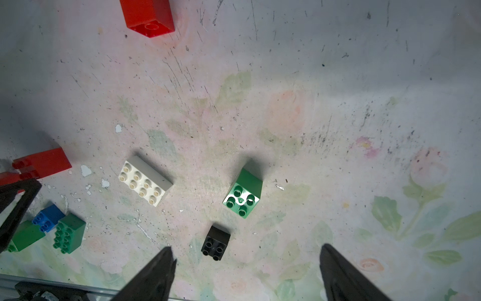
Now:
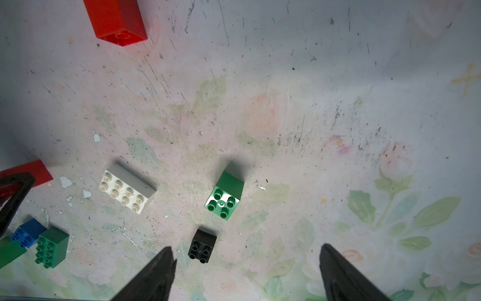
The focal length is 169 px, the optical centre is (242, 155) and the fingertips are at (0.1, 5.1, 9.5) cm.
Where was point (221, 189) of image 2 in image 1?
[241, 186]
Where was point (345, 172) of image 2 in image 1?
[371, 176]
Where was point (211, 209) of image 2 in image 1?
[229, 206]
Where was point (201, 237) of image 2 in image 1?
[216, 234]
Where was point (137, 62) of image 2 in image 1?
[163, 54]
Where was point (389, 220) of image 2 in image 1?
[416, 230]
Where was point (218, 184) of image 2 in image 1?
[237, 181]
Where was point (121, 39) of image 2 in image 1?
[150, 29]
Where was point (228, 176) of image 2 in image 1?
[246, 174]
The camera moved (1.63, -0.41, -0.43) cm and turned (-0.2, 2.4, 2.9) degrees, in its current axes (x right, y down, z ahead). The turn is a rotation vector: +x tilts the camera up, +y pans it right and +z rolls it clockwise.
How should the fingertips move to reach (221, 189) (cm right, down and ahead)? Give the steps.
In image 1: (241, 186)
Lens distortion: small
With the camera's turn undone = (241, 186) rotated by (0.2, -2.4, -2.9) degrees = (235, 186)
Parallax in x = 235 − 221 = 14 px
Pixels from centre = 235 − 242 = -7 px
Depth = (focal length × move right − pixels from centre × move ahead) / parallax = (169 × 1.63 − (-7) × (-0.43)) / 14 = (275.47 − 3.01) / 14 = 272.46 / 14 = 19.5 cm
Right of the camera ≈ -2.4 cm
Down from the camera ≈ 3.6 cm
Offset = (right, down, depth) − fingertips = (-2.4, 3.6, 19.5) − (0.1, 5.1, 9.5) = (-2.5, -1.5, 10.0) cm
Between the fingers? no
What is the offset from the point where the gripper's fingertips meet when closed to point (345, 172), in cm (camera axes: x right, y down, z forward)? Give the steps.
In image 1: (371, 176)
Lens distortion: small
With the camera's turn undone = (371, 176) rotated by (0.2, -2.4, -2.9) degrees = (361, 169)
Parallax in x = 361 − 345 = 16 px
Pixels from centre = 361 − 242 = 119 px
Depth = (focal length × move right − pixels from centre × move ahead) / parallax = (169 × 1.63 − 119 × (-0.43)) / 16 = (275.47 − (-51.17)) / 16 = 326.64 / 16 = 20.4 cm
Right of the camera ≈ 12.3 cm
Down from the camera ≈ 1.9 cm
Offset = (right, down, depth) − fingertips = (12.3, 1.9, 20.4) − (0.1, 5.1, 9.5) = (12.2, -3.2, 10.9) cm
Between the fingers? no
